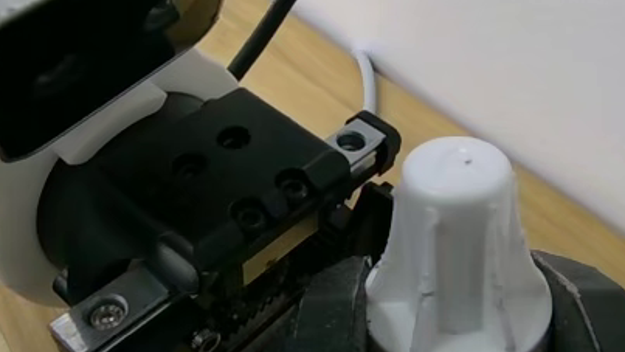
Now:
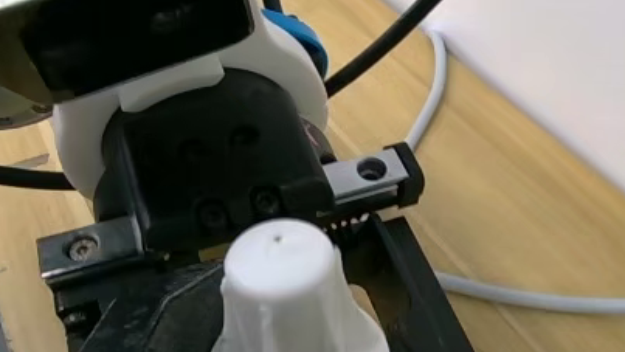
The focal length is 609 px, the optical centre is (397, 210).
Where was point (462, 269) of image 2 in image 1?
hidden
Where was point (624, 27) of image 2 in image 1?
[555, 30]
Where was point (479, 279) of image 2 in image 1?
hidden
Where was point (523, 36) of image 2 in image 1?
[451, 48]
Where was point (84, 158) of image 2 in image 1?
moved
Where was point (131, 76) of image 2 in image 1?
on the gripper
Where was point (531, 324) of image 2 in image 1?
out of view
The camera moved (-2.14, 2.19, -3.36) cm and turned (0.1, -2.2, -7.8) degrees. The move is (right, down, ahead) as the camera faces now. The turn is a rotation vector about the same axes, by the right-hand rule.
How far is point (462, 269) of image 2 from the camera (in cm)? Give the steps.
In image 1: hidden, so can't triangulate
Estimated depth: about 29.8 cm
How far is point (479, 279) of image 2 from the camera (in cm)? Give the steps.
In image 1: hidden, so can't triangulate
Estimated depth: about 29.5 cm
